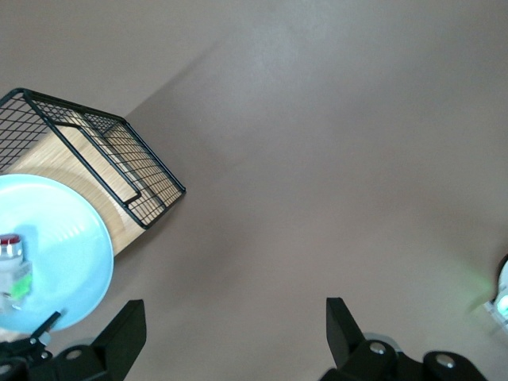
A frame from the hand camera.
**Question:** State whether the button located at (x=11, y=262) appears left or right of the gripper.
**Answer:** left

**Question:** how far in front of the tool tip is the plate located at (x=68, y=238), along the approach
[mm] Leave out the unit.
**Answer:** 190

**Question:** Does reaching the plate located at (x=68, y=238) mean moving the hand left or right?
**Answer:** left

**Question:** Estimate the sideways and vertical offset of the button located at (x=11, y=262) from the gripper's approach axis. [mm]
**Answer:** 263 left, 40 down

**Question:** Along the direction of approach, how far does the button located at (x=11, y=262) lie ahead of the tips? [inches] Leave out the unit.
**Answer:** 7.0

